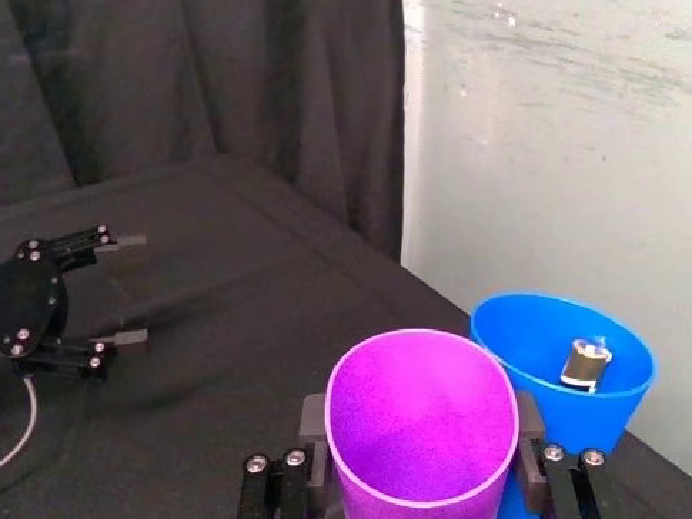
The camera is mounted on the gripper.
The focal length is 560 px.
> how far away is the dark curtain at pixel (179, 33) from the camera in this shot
Somewhere near 73.8 cm.
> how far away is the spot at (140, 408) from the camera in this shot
Somewhere near 42.6 cm.
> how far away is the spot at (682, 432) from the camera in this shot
Somewhere near 69.4 cm.
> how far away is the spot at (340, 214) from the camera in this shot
Somewhere near 97.1 cm.
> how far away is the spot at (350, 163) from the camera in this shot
Somewhere near 93.0 cm.
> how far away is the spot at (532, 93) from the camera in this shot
Somewhere near 70.7 cm.
